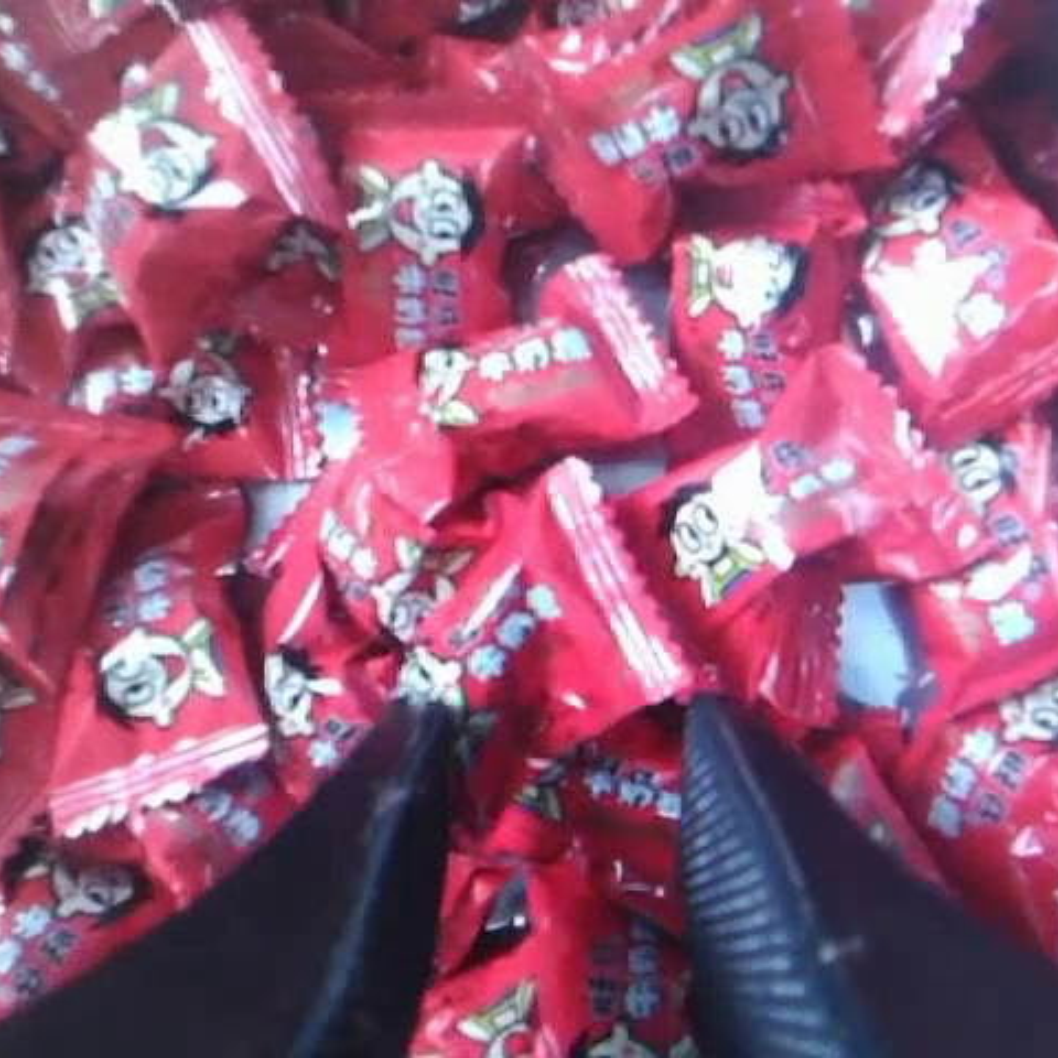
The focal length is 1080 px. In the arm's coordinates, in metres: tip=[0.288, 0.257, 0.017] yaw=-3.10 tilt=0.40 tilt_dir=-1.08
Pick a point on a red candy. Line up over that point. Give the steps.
Red candy: at (1012, 783)
Spot straight below the gripper: (573, 761)
Gap right in the image ≈ 0.050 m
Gap up in the image ≈ -0.002 m
Image right, in the arm's axes = (cos(yaw), sin(yaw)) = (cos(-3.10), sin(-3.10)) = (-0.999, -0.042)
Image up, in the arm's axes = (-sin(yaw), cos(yaw)) = (0.042, -0.999)
Move = gap right × image right + gap up × image up = 0.050 × (-0.999, -0.042) + (-0.002) × (0.042, -0.999) = (-0.050, 0.000) m
Goal = tip + move = (0.288, 0.257) + (-0.050, 0.000) = (0.238, 0.257) m
Distance to move = √((-0.050)² + 0.000²) = 0.050 m
Already lined up (within 0.02 m)? 0.050 ≥ 0.02, so no
